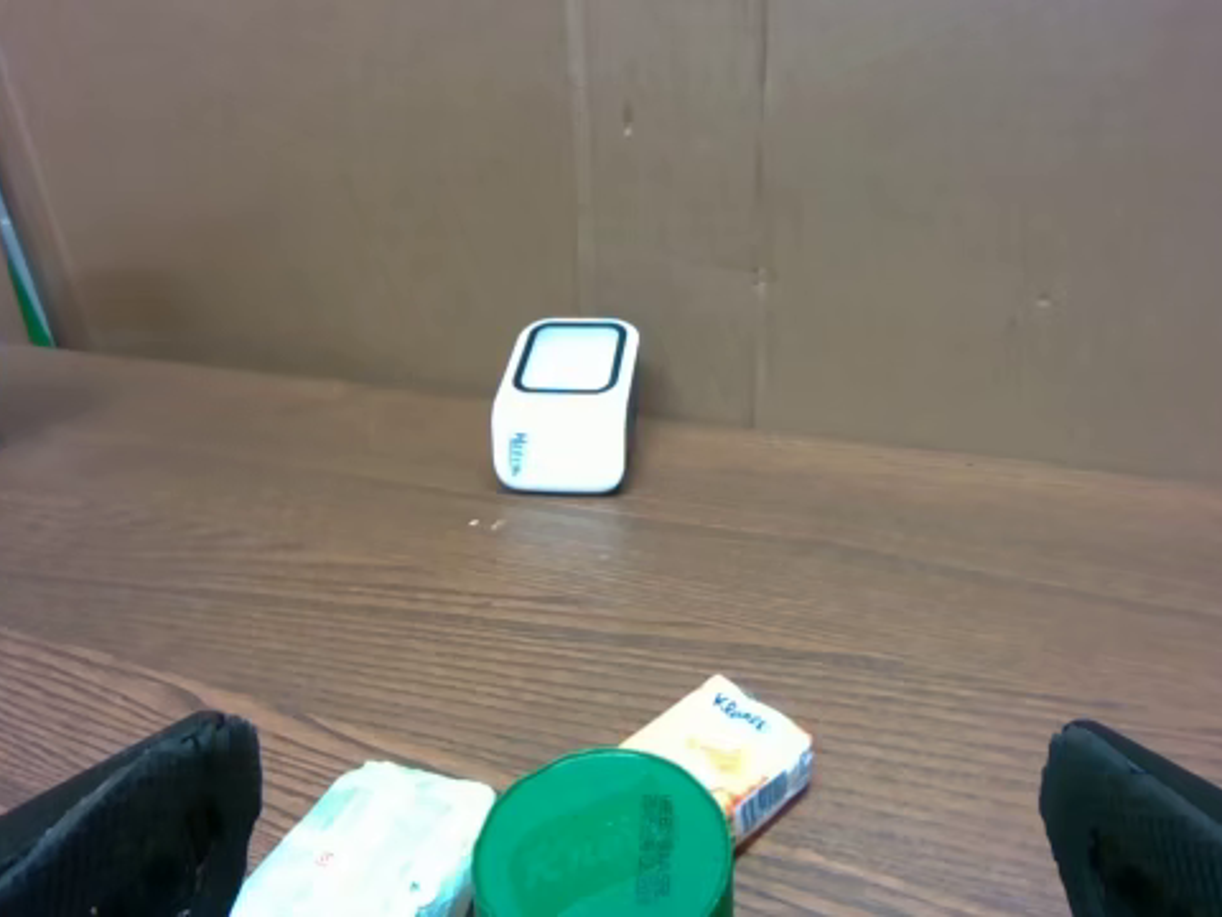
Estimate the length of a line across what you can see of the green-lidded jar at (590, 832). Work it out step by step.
True span ≈ 6.2 cm
Edges: (482, 832), (726, 832)
Span in the image = 726 - 482 = 244 px
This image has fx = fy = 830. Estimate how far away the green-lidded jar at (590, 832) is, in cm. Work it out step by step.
Depth = focal length * true span / span in the image = 830 * 6.2 / 244 = 21.1 cm
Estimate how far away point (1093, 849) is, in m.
0.084
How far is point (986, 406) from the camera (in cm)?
58.3
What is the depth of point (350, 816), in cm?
28.9
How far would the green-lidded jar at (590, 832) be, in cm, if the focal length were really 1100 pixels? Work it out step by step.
Depth = focal length * true span / span in the image = 1100 * 6.2 / 244 = 28.0 cm
